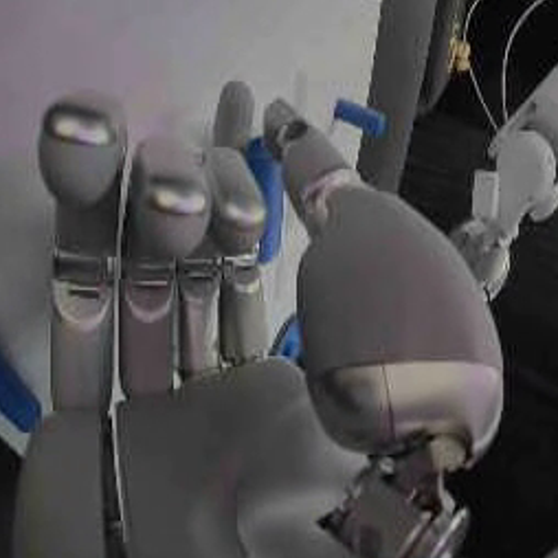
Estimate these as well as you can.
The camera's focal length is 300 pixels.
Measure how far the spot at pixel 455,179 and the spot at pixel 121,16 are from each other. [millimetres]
2196 mm
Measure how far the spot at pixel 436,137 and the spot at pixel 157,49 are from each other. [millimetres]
2550 mm
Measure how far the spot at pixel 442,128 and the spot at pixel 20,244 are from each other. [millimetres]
2830 mm
